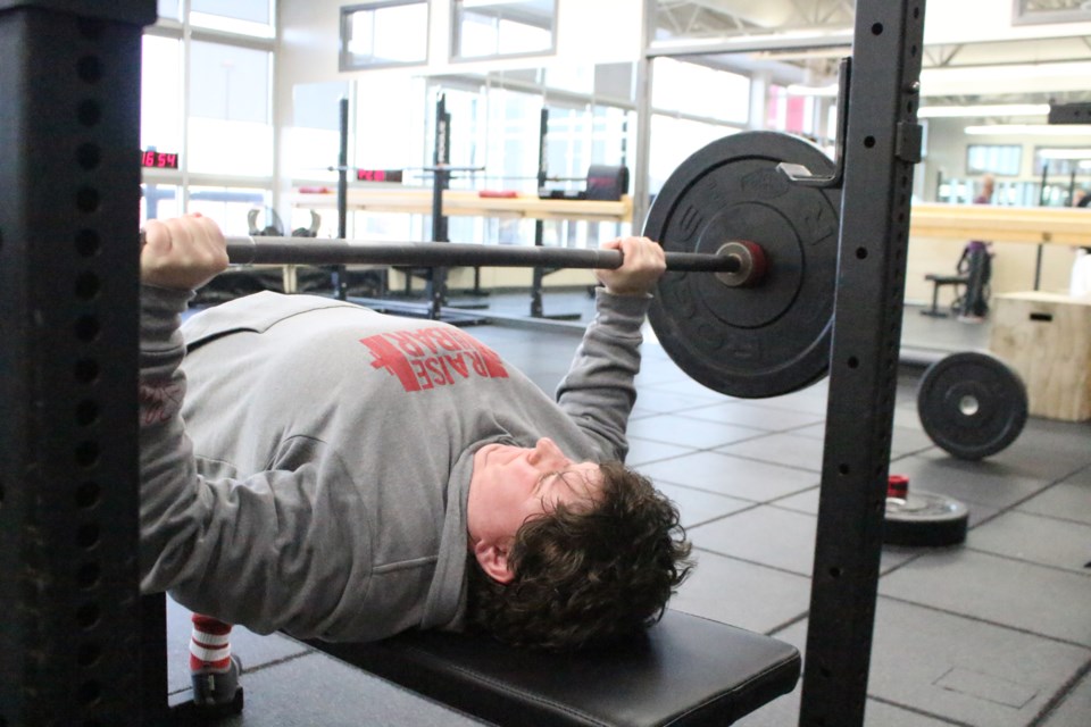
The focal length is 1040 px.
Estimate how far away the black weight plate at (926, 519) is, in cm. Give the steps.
Edge pixels: (884, 518), (969, 520)
Physical span ≈ 22.8 cm
Apparent span = √((969 - 884)² + (520 - 518)²) = 85 px
Distance = focal length × physical span / apparent span = 1040 × 22.8 / 85 = 279.0 cm
